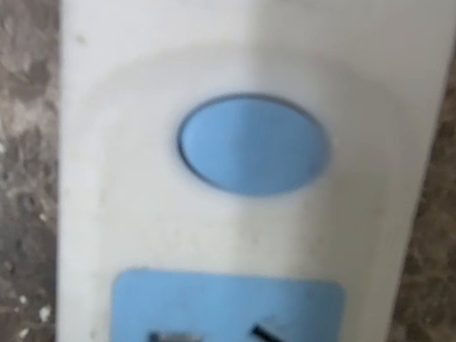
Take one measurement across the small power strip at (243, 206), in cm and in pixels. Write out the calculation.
True size ≈ 5.0 cm
Edge pixels: (59, 204), (416, 208)
Size in the image = sqrt((416 - 59)^2 + (208 - 204)^2) = 357 px
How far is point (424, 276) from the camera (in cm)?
9.6
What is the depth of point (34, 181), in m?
0.08
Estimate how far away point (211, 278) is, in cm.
6.0
